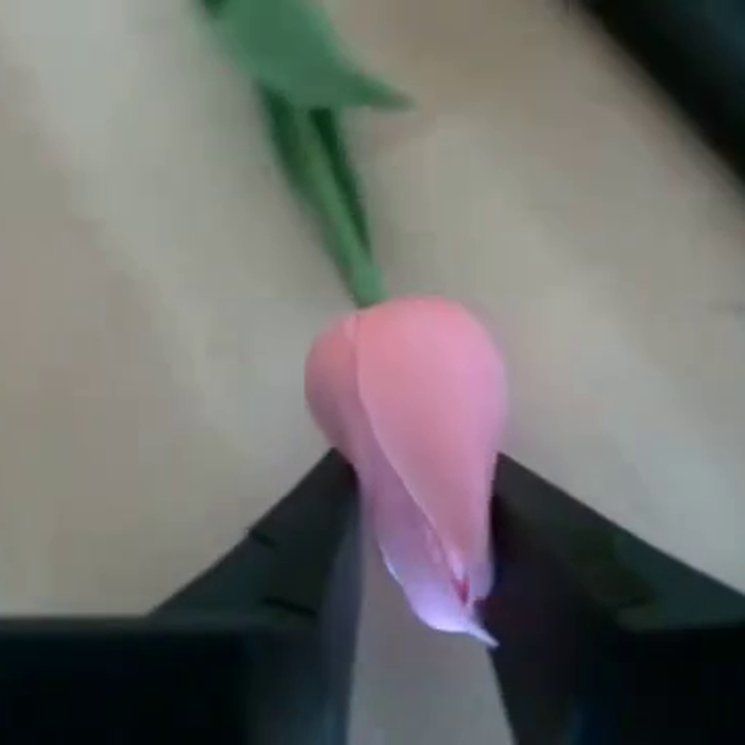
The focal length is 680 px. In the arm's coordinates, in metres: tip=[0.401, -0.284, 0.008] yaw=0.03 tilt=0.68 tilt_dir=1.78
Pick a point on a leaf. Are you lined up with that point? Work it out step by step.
Leaf: pixel (284, 44)
Spot straight below the gripper: (400, 485)
Offset right in the image ≈ -0.020 m
Offset up in the image ≈ 0.082 m
Image right, in the arm's axes = (cos(yaw), sin(yaw)) = (cos(0.03), sin(0.03)) = (1.000, 0.030)
Image up, in the arm's axes = (-sin(yaw), cos(yaw)) = (-0.030, 1.000)
Move = offset right · image right + offset up · image up = -0.020 · (1.000, 0.030) + 0.082 · (-0.030, 1.000) = (-0.022, 0.081) m
Goal = tip + move = (0.401, -0.284) + (-0.022, 0.081) = (0.379, -0.203) m
Length of the move = √((-0.022)² + 0.081²) = 0.084 m
Lined up (within 0.02 m)? 0.084 ≥ 0.02, so no
